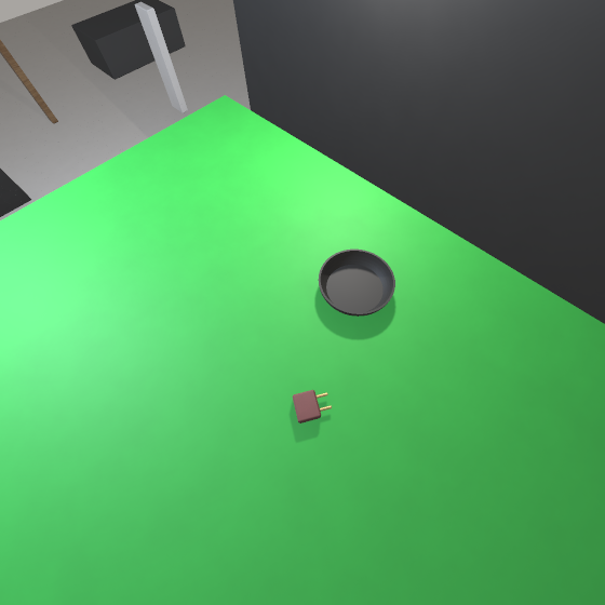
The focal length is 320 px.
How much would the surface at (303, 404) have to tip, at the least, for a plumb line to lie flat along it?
Around 90 degrees
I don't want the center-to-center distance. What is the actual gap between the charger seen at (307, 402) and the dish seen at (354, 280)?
Around 12.8 centimeters
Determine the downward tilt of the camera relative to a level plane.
Around 62 degrees
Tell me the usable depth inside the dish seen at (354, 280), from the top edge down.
Around 2.6 centimeters
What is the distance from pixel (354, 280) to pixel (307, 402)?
Around 23.1 centimeters
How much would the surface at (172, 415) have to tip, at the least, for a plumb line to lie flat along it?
Around 90 degrees
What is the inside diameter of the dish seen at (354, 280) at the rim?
Around 12.2 centimeters
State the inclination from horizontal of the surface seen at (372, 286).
Around 0 degrees
